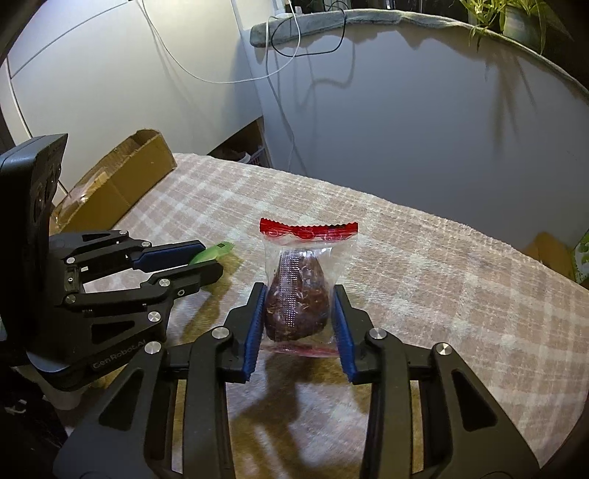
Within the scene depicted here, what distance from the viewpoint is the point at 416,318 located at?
0.400 ft

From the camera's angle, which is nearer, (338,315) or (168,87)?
(338,315)

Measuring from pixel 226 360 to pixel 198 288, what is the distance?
83 millimetres

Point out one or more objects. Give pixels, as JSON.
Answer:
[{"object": "clear red-topped snack bag", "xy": [307, 258]}]

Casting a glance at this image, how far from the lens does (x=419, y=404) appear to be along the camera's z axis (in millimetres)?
86

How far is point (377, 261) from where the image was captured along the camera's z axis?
0.154 metres

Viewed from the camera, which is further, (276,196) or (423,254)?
(276,196)

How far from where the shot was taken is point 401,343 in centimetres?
6.7

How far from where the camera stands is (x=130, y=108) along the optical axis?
346mm

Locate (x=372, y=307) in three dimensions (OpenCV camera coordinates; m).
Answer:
(0.049, 0.048, 0.134)

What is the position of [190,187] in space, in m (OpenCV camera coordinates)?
(-0.132, -0.057, 0.258)

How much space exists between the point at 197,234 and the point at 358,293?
154 millimetres

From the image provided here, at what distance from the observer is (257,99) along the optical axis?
2.145 ft

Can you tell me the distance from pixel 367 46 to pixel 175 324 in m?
0.591

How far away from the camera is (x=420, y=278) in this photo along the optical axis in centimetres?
13.8

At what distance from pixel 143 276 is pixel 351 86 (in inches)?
22.62

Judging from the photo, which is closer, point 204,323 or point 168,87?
point 204,323

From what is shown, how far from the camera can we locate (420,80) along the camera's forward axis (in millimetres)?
356
